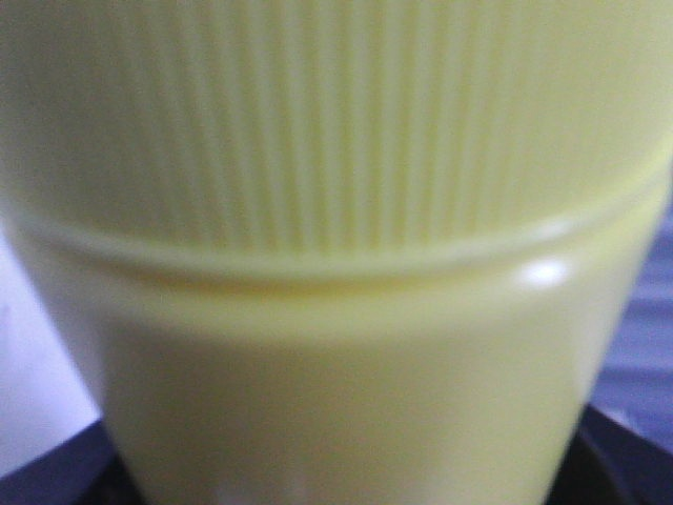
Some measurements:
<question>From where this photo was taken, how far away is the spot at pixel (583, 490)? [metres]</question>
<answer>0.062m.</answer>
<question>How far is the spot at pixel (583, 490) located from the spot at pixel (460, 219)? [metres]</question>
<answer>0.037m.</answer>
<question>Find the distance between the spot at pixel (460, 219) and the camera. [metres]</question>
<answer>0.052m.</answer>
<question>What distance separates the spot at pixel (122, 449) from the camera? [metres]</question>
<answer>0.065m.</answer>
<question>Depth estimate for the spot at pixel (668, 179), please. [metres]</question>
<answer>0.063m.</answer>
